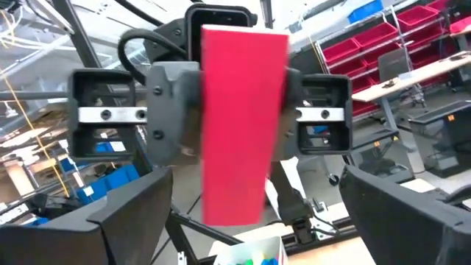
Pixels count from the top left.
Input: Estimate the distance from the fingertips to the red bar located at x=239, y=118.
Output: approx. 1.4 inches
